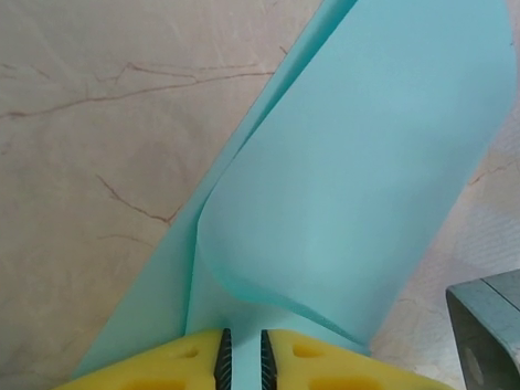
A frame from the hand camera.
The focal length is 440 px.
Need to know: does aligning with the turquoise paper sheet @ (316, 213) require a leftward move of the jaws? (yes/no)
no
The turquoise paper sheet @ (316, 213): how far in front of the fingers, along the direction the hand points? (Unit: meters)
Around 0.02 m forward.
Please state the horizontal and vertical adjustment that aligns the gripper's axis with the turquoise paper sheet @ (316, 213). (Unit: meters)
It's 0.02 m right and 0.02 m up.
